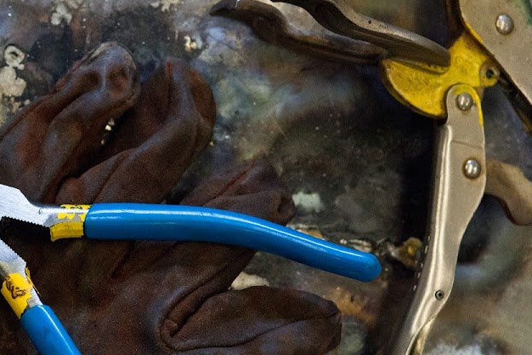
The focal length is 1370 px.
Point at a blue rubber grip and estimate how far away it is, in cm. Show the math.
Location: (225, 235)
Endpoints: (88, 210), (380, 263)
Size in pixels = √((380 - 88)² + (263 - 210)²) = 297 px
True size ≈ 10.7 cm
Depth = focal length × true size / size in pixels = 1370 × 10.7 / 297 = 49.4 cm
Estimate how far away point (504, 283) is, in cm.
56.4
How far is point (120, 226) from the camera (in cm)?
49.0
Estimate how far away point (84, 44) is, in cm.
54.1
